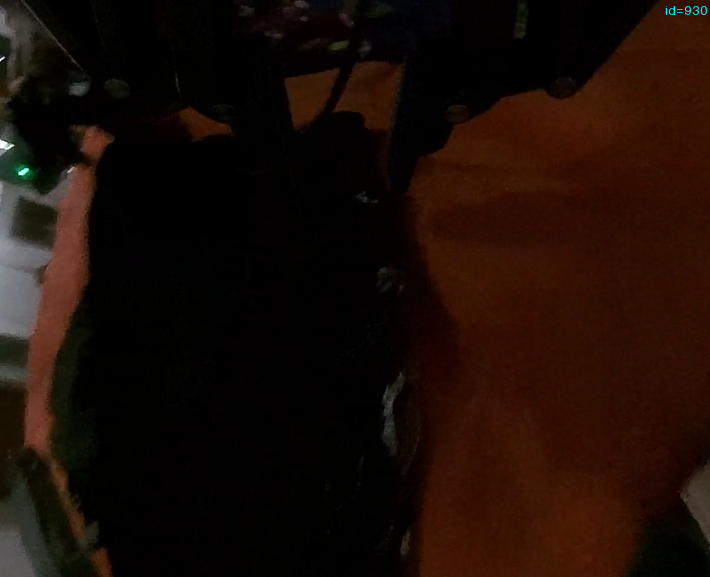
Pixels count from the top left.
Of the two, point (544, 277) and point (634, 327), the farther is point (544, 277).
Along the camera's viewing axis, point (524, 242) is 150 mm out.
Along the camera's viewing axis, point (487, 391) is 147 mm out.
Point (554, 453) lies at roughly 123 mm from the camera.
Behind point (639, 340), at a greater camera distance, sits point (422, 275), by 57 mm.
